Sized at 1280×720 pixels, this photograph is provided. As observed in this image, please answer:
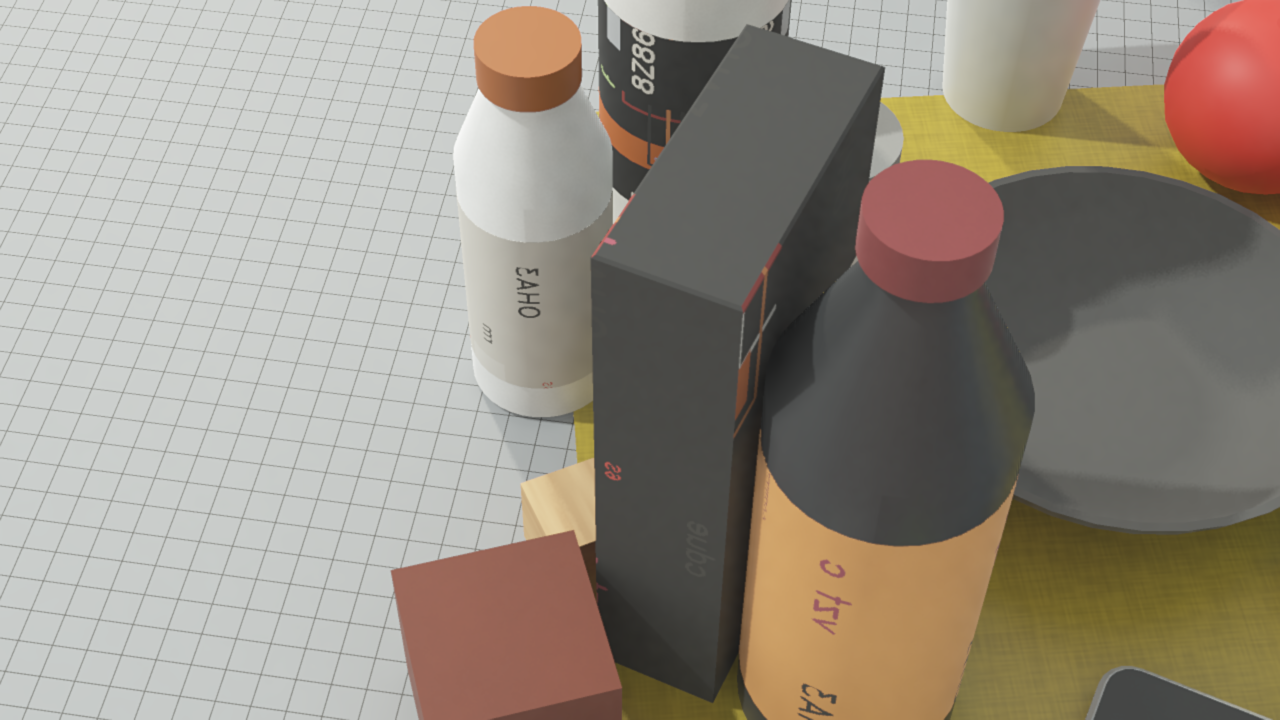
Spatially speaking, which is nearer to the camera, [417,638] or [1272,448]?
[417,638]

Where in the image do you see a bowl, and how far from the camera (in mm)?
(1142, 348), 626 mm

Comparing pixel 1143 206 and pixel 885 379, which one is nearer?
pixel 885 379

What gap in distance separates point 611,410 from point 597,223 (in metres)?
0.109

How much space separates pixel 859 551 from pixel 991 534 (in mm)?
35

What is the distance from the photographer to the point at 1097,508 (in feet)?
1.894

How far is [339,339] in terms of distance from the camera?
2.078ft

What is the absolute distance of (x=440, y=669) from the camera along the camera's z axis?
1.612 feet

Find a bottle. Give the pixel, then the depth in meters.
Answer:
(885, 464), 0.419 meters

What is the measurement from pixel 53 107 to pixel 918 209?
1.385ft

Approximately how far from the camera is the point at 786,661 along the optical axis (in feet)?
1.621

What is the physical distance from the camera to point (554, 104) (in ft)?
1.703

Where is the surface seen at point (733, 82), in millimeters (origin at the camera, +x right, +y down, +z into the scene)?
(23, -68, 457)

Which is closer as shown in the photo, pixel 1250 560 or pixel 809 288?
pixel 809 288

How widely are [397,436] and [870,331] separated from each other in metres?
0.239

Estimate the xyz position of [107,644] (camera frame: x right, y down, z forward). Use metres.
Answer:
(-0.158, 0.085, 0.557)

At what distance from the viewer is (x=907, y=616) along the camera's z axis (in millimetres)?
461

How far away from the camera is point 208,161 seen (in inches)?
27.07

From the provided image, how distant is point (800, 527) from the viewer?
44.8 cm
